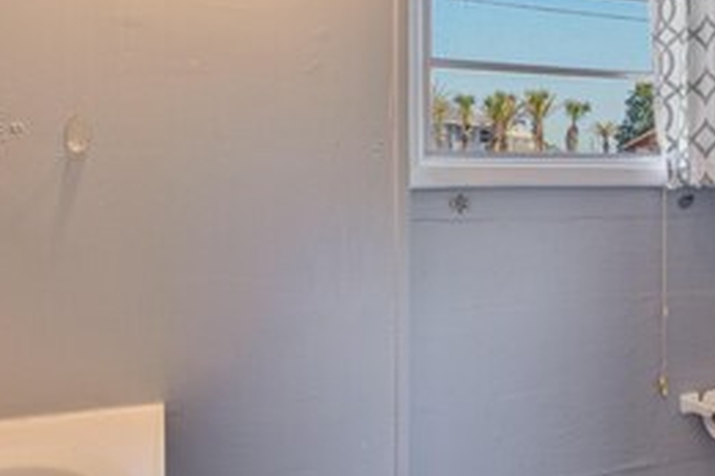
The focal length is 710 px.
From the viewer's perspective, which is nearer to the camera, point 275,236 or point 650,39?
point 275,236

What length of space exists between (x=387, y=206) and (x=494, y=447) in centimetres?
63

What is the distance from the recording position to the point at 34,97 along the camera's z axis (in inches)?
49.0

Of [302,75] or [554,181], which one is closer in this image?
[302,75]

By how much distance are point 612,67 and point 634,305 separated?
23.2 inches

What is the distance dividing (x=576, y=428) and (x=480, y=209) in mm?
570

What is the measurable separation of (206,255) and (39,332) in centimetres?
27

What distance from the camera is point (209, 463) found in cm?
134

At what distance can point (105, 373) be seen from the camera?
1.29m

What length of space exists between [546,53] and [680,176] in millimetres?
434

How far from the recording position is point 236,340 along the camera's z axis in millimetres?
1335

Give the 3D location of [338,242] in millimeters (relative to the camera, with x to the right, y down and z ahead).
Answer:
(-23, 4, 1360)

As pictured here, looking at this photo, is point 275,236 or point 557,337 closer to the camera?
point 275,236

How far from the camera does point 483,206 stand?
1549 mm

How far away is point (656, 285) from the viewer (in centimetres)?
164

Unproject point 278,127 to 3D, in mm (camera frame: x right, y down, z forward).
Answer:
(-129, -203, 1324)

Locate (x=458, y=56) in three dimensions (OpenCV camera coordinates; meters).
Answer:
(0.24, -0.42, 1.59)

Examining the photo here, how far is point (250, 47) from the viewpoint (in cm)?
131

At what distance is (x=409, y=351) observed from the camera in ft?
4.82

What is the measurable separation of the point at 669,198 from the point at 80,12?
1.30 metres

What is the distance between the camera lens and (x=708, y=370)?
1.68m
